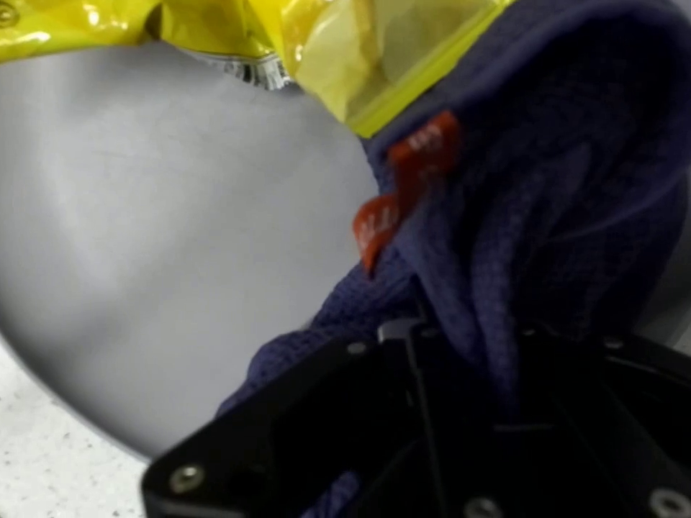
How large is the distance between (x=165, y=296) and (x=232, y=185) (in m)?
0.05

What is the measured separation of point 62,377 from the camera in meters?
0.19

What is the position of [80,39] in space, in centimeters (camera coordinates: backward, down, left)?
(-12.7, -5.3, 6.4)

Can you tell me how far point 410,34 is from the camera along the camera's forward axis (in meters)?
0.11

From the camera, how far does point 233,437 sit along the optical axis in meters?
0.09

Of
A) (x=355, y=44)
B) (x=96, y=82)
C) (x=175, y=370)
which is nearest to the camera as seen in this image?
(x=355, y=44)

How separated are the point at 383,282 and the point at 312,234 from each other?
0.158 feet

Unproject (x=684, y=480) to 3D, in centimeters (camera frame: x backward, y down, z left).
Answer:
(-7.3, 3.1, -4.7)

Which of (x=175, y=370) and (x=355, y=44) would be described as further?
(x=175, y=370)

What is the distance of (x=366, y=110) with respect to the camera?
0.374 ft

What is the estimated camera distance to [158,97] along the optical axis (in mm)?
175

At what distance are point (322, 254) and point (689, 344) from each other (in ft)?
0.47

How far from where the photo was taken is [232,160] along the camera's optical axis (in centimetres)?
18.0

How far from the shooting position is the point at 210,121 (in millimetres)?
177

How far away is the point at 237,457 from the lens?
87 mm

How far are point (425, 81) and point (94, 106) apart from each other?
119 millimetres

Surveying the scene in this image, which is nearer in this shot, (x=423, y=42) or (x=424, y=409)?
(x=424, y=409)

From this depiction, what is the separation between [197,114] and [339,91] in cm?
8.0

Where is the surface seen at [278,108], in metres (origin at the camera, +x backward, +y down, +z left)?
(-0.175, -0.050, 0.022)

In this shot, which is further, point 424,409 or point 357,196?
point 357,196

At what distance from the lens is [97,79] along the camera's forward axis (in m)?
0.17

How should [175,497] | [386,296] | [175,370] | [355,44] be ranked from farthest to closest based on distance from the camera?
[175,370] > [386,296] > [355,44] > [175,497]

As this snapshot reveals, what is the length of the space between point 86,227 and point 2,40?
7.4 centimetres
